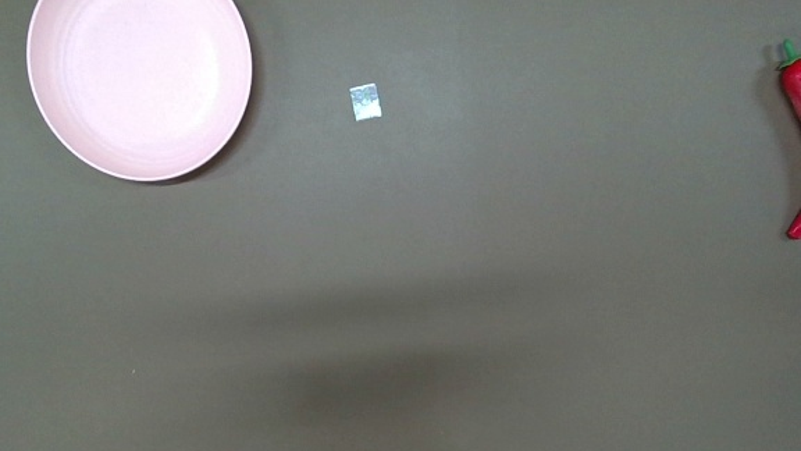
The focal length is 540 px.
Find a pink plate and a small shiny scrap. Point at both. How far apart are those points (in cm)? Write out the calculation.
Pink plate: at (139, 60), depth ≈ 48.7 cm
Small shiny scrap: at (363, 102), depth ≈ 49.5 cm
Difference across the image ≈ 20.7 cm
Depth difference = 49.5 − 48.7 = 0.8 cm
Straight-line distance = √(difference across the image² + depth difference²) = √(20.7² + 0.8²) = 20.7 cm
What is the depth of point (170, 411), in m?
0.55
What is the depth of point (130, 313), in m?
0.54
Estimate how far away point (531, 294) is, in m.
0.52
